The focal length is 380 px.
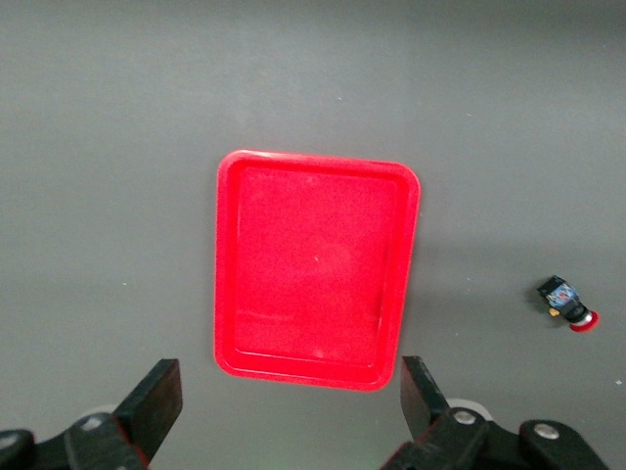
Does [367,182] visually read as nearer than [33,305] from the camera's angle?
Yes

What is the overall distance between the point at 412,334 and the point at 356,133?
30.1 centimetres

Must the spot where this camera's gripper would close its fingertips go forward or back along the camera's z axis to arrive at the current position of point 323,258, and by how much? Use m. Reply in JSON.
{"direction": "forward", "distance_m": 0.374}

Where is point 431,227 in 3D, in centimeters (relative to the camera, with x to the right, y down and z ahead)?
(16.1, -1.6, 52.6)

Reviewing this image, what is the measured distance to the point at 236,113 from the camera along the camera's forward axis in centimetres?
50.5

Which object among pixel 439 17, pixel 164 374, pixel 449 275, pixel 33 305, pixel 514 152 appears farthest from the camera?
pixel 33 305

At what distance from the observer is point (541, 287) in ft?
1.732

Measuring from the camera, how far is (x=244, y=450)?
2.046 ft

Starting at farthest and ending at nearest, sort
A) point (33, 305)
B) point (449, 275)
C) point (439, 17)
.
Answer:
1. point (33, 305)
2. point (449, 275)
3. point (439, 17)

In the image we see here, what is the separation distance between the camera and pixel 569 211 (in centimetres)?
51.0

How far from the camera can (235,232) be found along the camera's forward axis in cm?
53.4

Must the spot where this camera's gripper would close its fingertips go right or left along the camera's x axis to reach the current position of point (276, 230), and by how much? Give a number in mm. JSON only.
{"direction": "left", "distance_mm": 46}

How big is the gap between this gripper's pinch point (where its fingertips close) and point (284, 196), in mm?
381

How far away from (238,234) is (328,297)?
15.7 centimetres

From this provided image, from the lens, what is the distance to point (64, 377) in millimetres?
613

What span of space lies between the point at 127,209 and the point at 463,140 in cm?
47.6

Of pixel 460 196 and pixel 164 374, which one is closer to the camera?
pixel 164 374

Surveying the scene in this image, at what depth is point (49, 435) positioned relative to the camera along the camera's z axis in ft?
2.098

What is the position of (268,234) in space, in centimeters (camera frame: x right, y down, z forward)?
(-6.7, -0.7, 53.6)

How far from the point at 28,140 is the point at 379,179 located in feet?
1.621

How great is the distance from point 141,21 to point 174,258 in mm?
318

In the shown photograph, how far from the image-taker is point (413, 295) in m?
0.549

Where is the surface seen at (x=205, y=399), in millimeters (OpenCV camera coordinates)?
(-177, 257, 606)

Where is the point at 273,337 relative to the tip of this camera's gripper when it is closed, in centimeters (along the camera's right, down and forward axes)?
(-5.4, 8.5, 40.6)

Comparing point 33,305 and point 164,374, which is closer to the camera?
point 164,374

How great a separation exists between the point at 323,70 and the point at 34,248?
0.498m

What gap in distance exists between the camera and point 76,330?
23.32 inches
